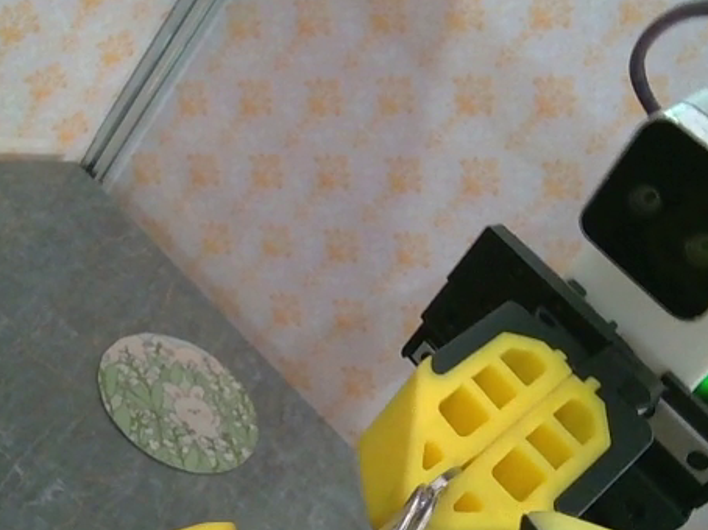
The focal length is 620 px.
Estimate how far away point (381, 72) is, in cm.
74.0
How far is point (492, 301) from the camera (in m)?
0.194
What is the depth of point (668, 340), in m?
0.179
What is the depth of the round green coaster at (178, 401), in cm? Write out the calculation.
True span ≈ 18.1 cm
Opposite edges: (115, 341), (240, 465)
Apparent span = √((240 - 115)² + (465 - 341)²) = 176 px
Depth = focal length · true span / apparent span = 620 · 18.1 / 176 = 63.8 cm
